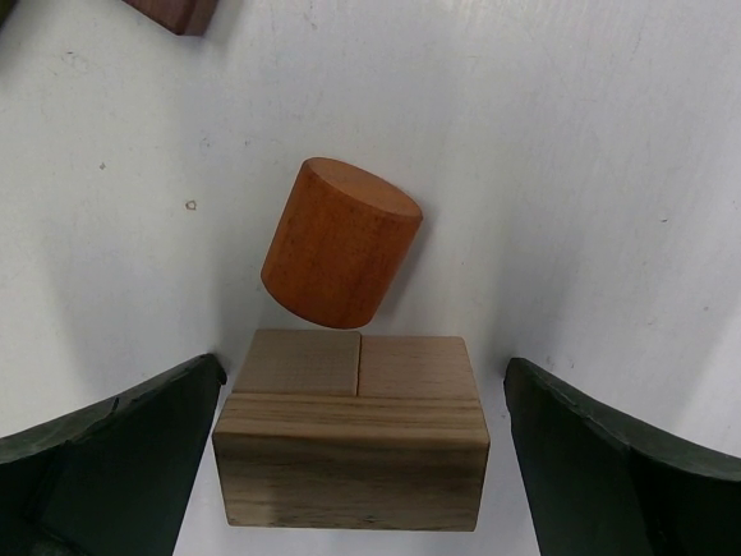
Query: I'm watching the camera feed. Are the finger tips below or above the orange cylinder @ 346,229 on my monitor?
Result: Below
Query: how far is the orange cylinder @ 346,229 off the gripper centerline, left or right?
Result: Left 0.001 m
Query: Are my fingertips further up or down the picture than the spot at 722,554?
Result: Up
